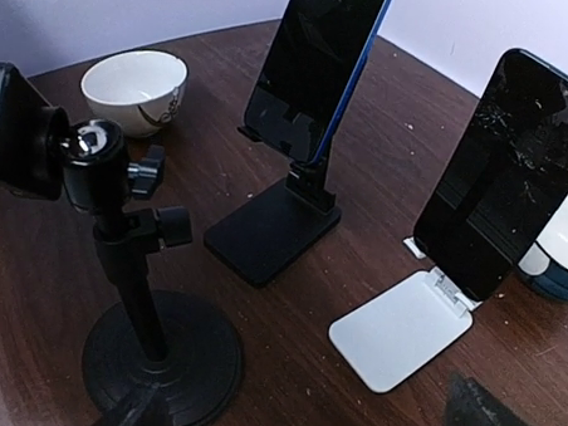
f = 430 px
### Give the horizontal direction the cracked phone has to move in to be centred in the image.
Left.

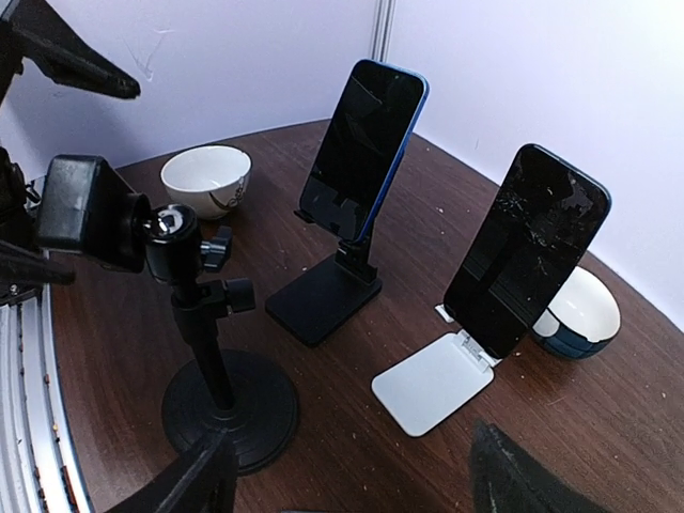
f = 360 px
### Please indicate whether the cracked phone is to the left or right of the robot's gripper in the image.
Right.

